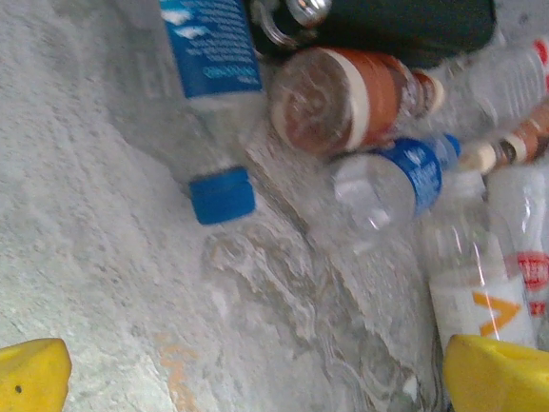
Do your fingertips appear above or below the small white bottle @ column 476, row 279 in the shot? In the shot, the fingertips are below the small white bottle @ column 476, row 279.
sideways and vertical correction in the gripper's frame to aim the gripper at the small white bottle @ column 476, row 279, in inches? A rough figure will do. You'd move 7 inches right and 4 inches down.
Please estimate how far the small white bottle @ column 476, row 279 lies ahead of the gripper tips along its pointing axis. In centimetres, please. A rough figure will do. Roughly 17 centimetres ahead of the tips.
